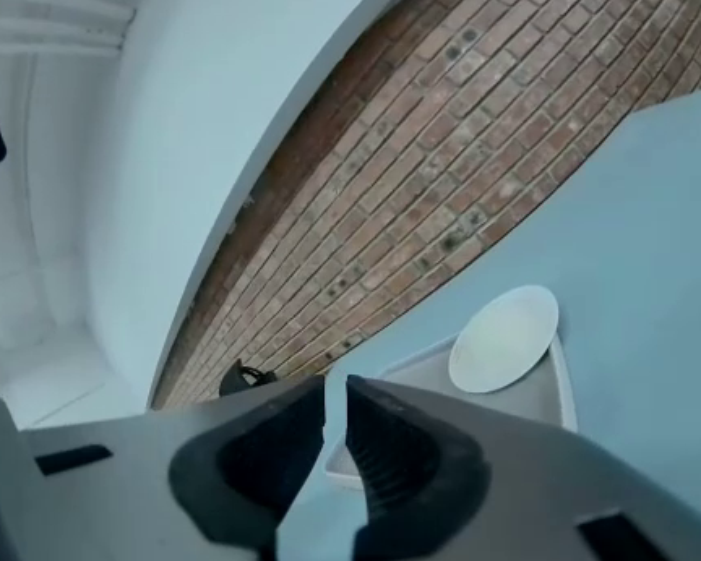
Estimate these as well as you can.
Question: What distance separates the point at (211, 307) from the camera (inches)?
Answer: Around 46.7 inches

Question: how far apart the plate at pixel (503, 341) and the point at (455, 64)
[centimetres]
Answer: Around 67.9 centimetres

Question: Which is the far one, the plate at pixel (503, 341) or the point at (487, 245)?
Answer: The point at (487, 245)

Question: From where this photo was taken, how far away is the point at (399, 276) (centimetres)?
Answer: Around 75.1 centimetres

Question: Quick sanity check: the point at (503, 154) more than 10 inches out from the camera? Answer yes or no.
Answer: Yes

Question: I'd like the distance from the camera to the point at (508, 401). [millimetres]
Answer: Around 208 millimetres

